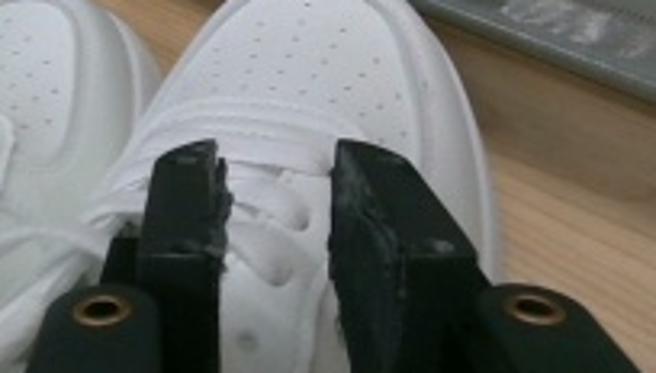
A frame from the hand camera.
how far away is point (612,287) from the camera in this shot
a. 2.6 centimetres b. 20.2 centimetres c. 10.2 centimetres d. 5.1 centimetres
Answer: b. 20.2 centimetres
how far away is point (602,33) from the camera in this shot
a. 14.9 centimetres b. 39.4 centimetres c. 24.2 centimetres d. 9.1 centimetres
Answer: c. 24.2 centimetres
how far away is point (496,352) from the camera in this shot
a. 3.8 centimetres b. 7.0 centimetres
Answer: b. 7.0 centimetres
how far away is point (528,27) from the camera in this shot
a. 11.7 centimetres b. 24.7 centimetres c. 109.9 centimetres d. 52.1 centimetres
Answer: b. 24.7 centimetres
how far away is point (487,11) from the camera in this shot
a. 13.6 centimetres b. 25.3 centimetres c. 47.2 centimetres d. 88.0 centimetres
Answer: b. 25.3 centimetres
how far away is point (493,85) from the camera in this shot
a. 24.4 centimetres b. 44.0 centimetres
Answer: a. 24.4 centimetres
